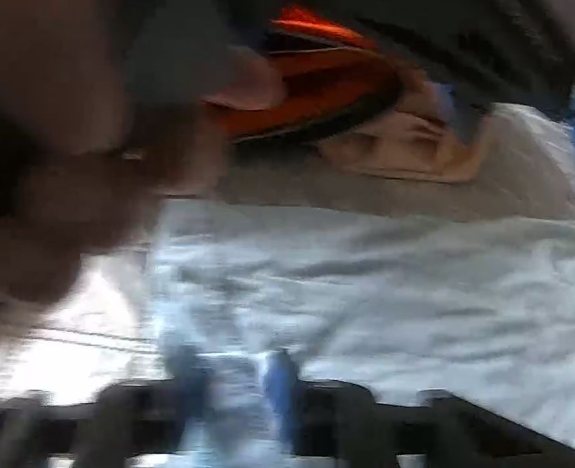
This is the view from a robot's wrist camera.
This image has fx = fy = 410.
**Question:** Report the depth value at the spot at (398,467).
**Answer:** approximately 7 centimetres

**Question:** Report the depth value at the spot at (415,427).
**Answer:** approximately 8 centimetres

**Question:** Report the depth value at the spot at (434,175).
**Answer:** approximately 23 centimetres

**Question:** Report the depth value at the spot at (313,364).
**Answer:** approximately 15 centimetres

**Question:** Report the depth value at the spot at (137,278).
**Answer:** approximately 16 centimetres

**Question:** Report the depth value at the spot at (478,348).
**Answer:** approximately 16 centimetres

